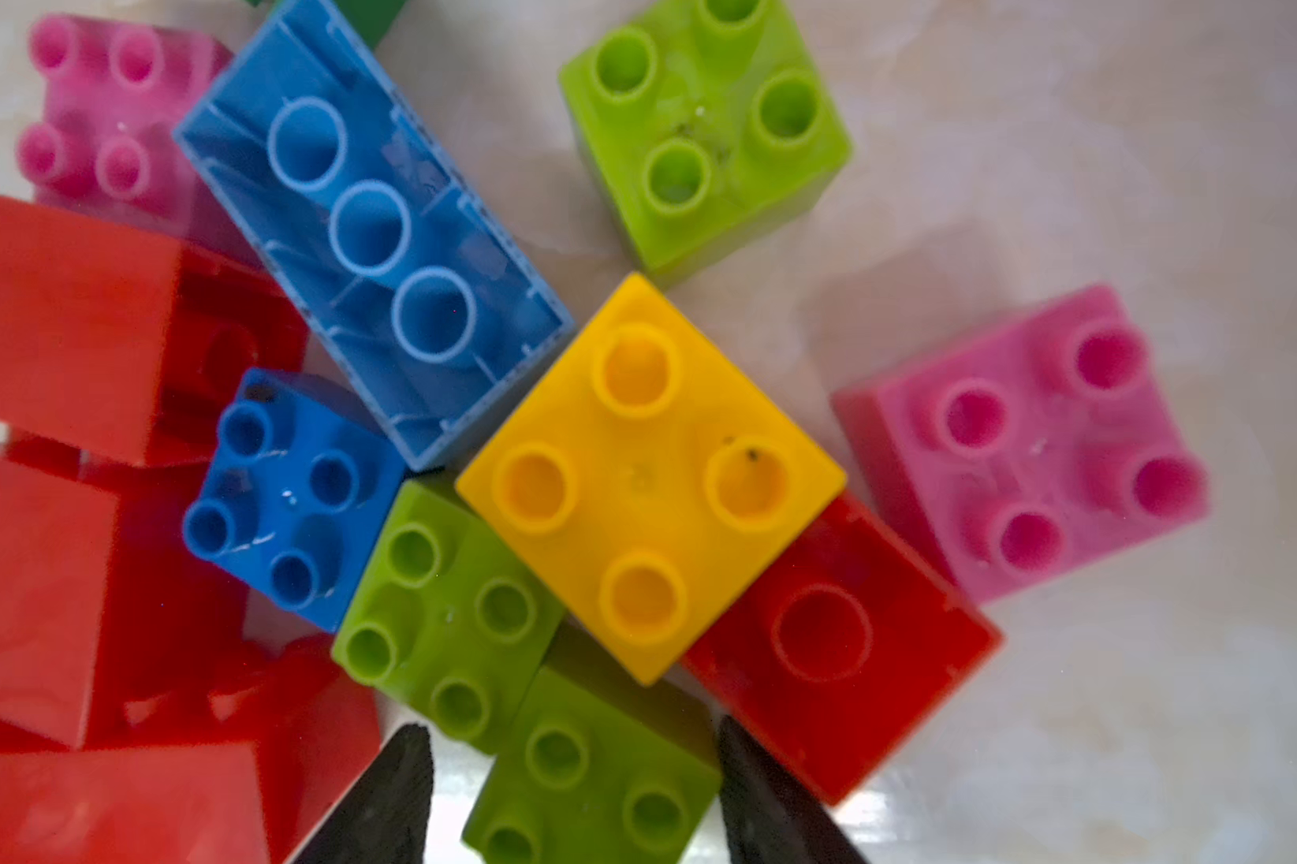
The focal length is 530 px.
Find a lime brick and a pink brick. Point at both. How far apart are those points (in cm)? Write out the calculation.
Lime brick: at (705, 125), depth ~ 7.6 cm
Pink brick: at (1025, 437), depth ~ 7.1 cm
Offset in the image plane ~ 5.9 cm
Depth offset = 7.6 - 7.1 = 0.5 cm
Straight-line distance = sqrt(offset in the image plane**2 + depth offset**2) = sqrt(5.9**2 + 0.5**2) = 5.9 cm
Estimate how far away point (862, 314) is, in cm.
9.2
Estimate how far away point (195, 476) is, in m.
0.094
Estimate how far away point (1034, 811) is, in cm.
9.2
